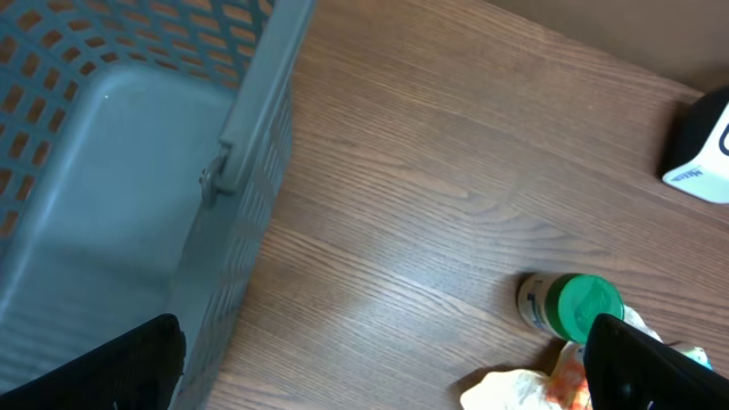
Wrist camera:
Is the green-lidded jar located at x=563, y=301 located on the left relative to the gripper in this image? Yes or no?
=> No.
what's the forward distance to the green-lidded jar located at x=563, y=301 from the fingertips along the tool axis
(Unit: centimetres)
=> It's 19.9 cm.
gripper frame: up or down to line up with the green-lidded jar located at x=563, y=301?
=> It's down.
